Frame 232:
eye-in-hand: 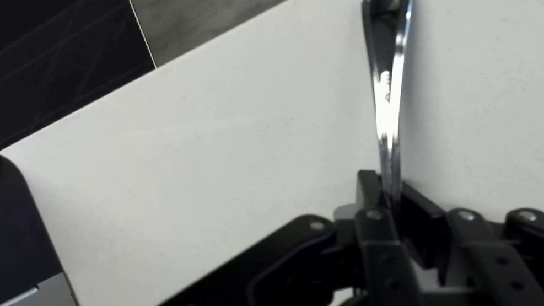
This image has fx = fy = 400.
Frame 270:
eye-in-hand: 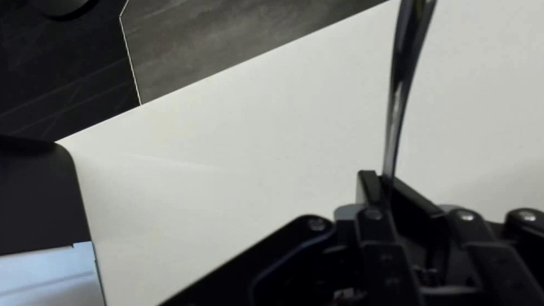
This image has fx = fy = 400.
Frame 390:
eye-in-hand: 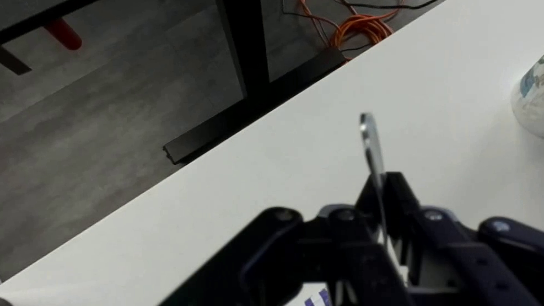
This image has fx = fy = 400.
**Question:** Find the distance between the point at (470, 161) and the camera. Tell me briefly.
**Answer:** 309 mm or so.

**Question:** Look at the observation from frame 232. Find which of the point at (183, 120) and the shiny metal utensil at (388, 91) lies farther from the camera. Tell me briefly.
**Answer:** the point at (183, 120)

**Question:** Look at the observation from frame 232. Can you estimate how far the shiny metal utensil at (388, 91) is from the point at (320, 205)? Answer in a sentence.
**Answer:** The distance is about 60 mm.

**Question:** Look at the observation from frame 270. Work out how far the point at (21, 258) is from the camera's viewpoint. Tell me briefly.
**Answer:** 239 mm or so.

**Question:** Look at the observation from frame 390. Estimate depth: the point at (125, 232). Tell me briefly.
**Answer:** Close to 306 mm.

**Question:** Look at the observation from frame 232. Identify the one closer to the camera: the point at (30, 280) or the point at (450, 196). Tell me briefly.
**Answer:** Closer: the point at (450, 196)

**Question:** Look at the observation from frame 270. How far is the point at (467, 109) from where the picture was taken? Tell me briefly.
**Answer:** Roughly 219 mm from the viewpoint.

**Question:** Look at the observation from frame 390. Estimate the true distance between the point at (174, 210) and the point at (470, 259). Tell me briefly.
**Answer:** Roughly 246 mm in a straight line.

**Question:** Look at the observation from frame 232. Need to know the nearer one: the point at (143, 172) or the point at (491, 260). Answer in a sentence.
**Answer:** I'd say the point at (491, 260).

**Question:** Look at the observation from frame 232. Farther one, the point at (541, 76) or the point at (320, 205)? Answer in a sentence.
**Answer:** The point at (320, 205) is further away.

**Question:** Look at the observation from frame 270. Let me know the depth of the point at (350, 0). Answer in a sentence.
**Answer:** The point at (350, 0) sits about 1174 mm away.

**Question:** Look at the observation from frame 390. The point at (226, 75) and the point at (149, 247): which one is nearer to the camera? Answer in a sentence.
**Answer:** The point at (149, 247) is closer to the camera.

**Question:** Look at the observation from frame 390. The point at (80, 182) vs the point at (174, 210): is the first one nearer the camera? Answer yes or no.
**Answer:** No

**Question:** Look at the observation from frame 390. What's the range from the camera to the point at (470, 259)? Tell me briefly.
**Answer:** 94 mm from the camera.

